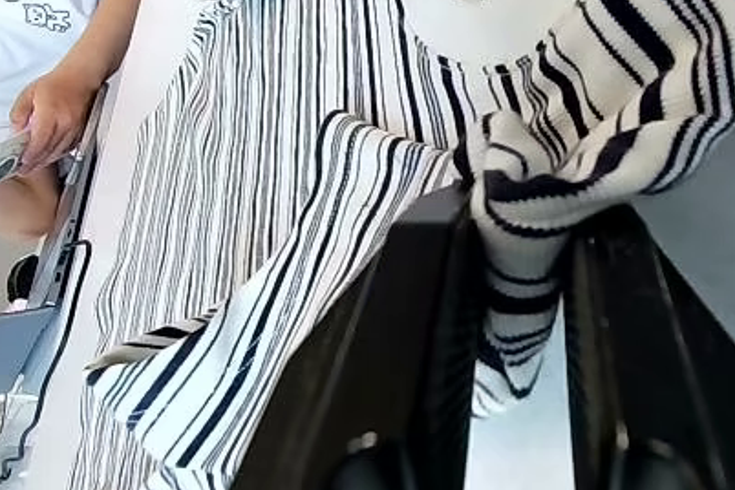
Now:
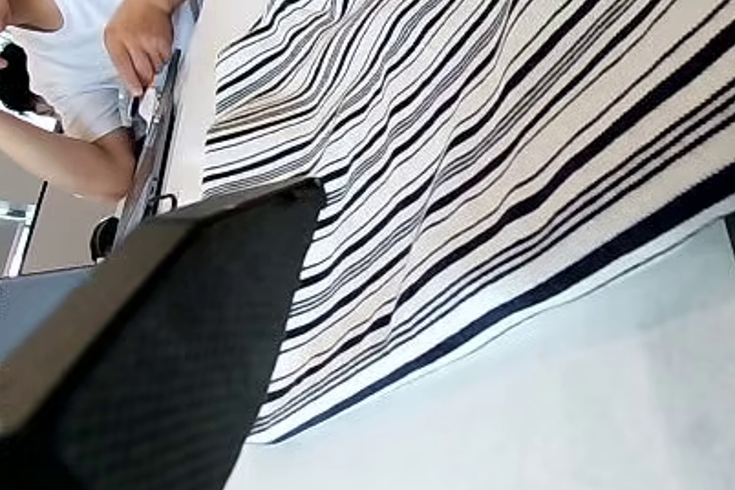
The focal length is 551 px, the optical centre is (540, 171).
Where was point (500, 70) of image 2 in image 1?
moved
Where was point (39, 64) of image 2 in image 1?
out of view
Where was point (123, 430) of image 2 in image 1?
on the gripper
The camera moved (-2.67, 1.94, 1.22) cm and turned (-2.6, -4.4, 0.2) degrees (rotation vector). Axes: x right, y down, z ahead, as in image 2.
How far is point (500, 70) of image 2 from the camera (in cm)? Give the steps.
Match in image 1: it moved, so can't triangulate
Estimated depth ~ 14.6 cm
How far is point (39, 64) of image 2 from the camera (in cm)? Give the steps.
Match in image 1: out of view, so can't triangulate
Estimated depth ~ 88.8 cm
